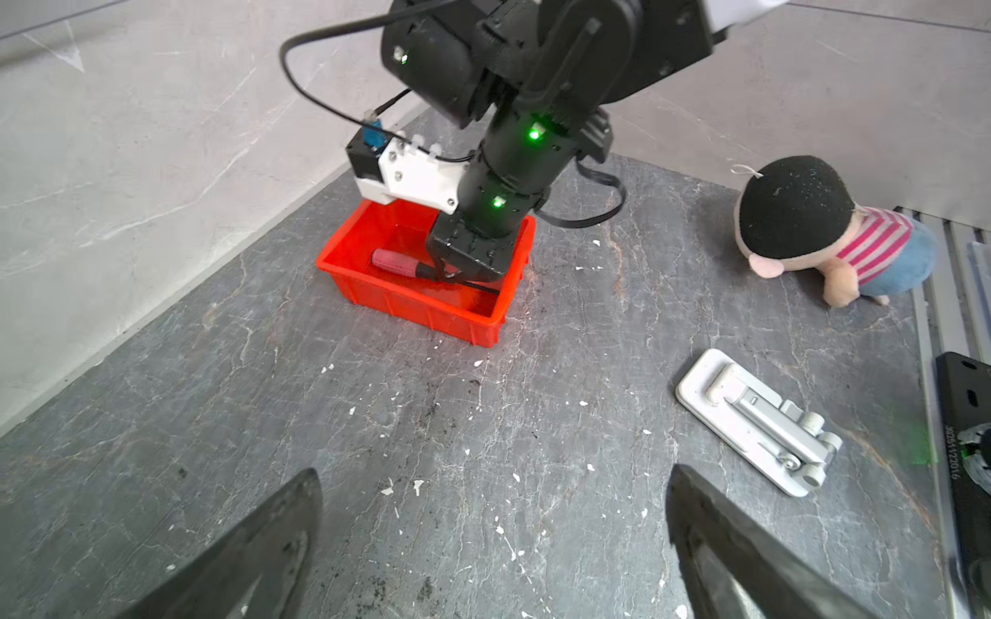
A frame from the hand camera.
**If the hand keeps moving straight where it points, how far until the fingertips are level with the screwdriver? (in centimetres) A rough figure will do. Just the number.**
30

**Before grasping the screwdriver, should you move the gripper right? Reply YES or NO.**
NO.

